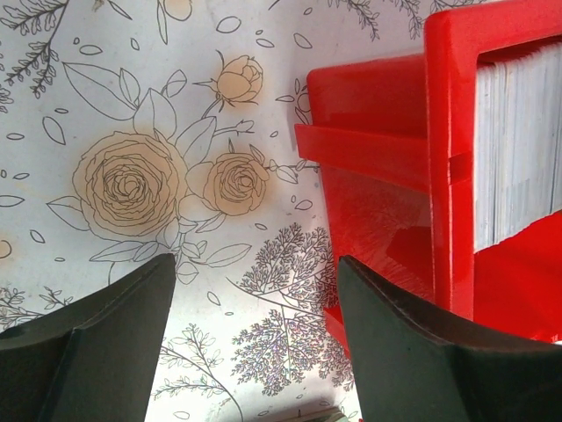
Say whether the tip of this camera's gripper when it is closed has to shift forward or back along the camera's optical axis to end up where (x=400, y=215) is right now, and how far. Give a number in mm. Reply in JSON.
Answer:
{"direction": "back", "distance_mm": 25}

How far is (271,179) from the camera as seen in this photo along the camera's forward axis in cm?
16.0

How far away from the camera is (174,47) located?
130 mm

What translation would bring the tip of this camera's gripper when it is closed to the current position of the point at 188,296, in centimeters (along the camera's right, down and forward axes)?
(-2.9, 1.6, 0.8)

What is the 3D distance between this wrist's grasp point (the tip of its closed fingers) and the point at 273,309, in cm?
3.9

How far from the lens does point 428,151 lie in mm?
94

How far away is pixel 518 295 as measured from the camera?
0.21 m

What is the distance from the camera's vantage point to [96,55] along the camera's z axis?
0.12m

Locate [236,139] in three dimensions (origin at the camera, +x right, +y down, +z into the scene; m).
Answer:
(-0.018, -0.028, 0.148)

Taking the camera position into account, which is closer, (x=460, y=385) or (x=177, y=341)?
(x=460, y=385)

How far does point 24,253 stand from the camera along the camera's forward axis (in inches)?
4.91

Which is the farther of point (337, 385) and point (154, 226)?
point (337, 385)

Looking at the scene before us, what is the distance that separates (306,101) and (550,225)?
13.1cm

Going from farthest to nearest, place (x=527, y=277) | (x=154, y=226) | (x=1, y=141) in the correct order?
(x=527, y=277), (x=154, y=226), (x=1, y=141)

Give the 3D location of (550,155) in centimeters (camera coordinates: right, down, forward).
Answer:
(8.0, -1.7, 11.6)

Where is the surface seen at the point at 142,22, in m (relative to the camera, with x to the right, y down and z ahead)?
(-0.046, -0.063, 0.123)

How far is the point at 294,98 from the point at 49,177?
0.314 ft

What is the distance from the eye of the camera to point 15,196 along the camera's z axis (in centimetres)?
11.9

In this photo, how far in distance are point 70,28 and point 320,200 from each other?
11.5 centimetres

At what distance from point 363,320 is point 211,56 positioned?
0.10 m

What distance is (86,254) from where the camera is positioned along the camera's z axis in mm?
134

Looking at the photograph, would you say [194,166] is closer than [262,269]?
Yes

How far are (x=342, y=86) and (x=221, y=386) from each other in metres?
0.14

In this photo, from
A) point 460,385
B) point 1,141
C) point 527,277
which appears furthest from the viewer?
point 527,277

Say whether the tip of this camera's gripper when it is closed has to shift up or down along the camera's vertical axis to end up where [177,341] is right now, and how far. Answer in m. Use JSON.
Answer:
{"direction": "down", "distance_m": 0.036}

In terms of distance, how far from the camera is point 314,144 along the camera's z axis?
0.14m

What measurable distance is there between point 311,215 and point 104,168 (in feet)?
0.29
